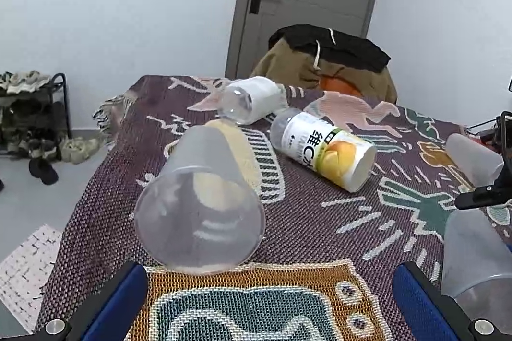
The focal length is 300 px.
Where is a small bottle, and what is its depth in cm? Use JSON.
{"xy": [341, 157], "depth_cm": 32.1}
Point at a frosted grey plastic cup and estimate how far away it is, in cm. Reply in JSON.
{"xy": [199, 219], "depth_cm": 19.4}
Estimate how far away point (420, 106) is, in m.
1.35
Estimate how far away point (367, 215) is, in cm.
31.3
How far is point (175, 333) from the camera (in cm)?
16.1
